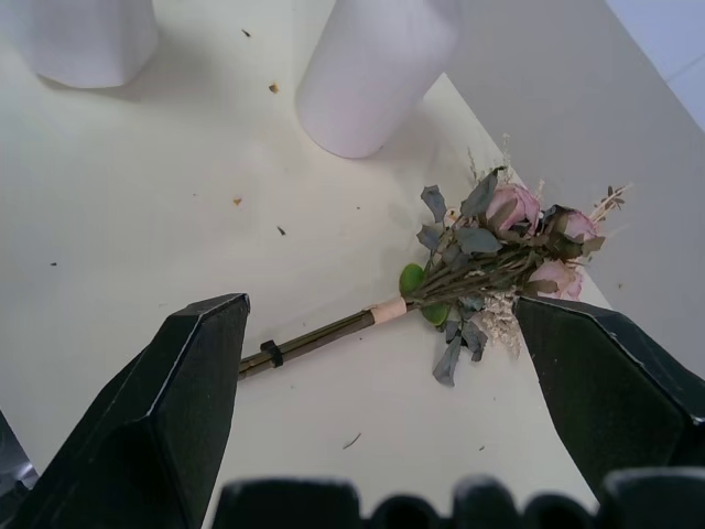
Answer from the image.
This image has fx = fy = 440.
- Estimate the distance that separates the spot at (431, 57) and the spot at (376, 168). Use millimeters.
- ~106 millimeters
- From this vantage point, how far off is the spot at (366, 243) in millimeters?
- ~310 millimeters
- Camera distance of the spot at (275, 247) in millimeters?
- ~276 millimeters
